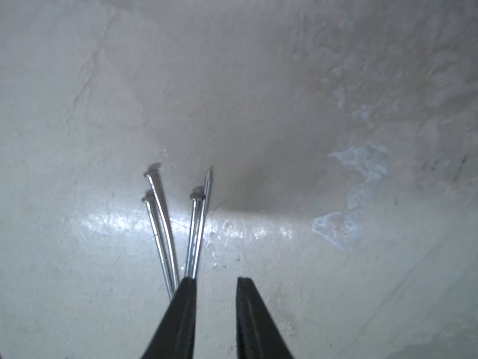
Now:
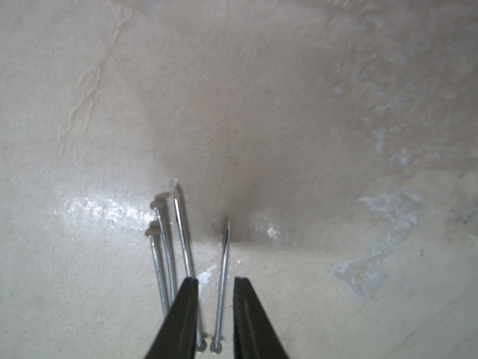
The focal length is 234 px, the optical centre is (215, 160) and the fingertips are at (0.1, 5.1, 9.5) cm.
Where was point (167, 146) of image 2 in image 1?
[154, 120]
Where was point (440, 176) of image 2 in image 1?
[402, 127]
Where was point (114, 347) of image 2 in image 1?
[124, 313]
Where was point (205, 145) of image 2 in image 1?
[187, 117]
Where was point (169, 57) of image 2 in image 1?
[149, 43]
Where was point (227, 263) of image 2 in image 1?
[216, 225]
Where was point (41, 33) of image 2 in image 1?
[44, 35]
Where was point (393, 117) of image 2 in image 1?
[349, 76]
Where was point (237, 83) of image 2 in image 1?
[209, 60]
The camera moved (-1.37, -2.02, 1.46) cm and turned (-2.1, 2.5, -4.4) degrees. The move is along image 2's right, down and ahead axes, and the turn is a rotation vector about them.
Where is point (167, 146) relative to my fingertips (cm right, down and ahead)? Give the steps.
In image 1: (154, 120)
Lens distortion: small
With the camera's turn undone = (154, 120) rotated by (2.1, -2.5, 4.4) degrees = (146, 106)
Shift in y = 106 − 146 = -40 px
Pixels from centre = 106 − 160 = -54 px
Depth = (focal length × move down − pixels from centre × move ahead) / shift = (234 × (-2.02) − (-54) × 1.46) / (-40) = (-472.68 − (-78.84)) / (-40) = -393.84 / (-40) = 9.8 cm
Right of the camera = (x − centre x) × depth / focal length = (167 − 215) × 9.8 / 234 = -2.0 cm
Down from the camera = (y − centre y) × depth / focal length = (146 − 160) × 9.8 / 234 = -0.6 cm
Offset = (right, down, depth) − fingertips = (-2.0, -0.6, 9.8) − (0.1, 5.1, 9.5) = (-2.1, -5.7, 0.3) cm
Between the fingers? no
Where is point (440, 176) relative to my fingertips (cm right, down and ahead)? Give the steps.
In image 1: (402, 127)
Lens distortion: small
With the camera's turn undone = (402, 127) rotated by (2.1, -2.5, 4.4) degrees = (389, 133)
Shift in x = 389 − 440 = -51 px
Pixels from centre = 389 − 215 = 174 px
Depth = (focal length × move right − pixels from centre × move ahead) / shift = (234 × (-1.37) − 174 × 1.46) / (-51) = (-320.58 − 254.04) / (-51) = -574.62 / (-51) = 11.3 cm
Right of the camera = (x − centre x) × depth / focal length = (440 − 215) × 11.3 / 234 = 10.9 cm
Down from the camera = (y − centre y) × depth / focal length = (176 − 160) × 11.3 / 234 = 0.8 cm
Offset = (right, down, depth) − fingertips = (10.9, 0.8, 11.3) − (0.1, 5.1, 9.5) = (10.8, -4.3, 1.8) cm
Between the fingers? no
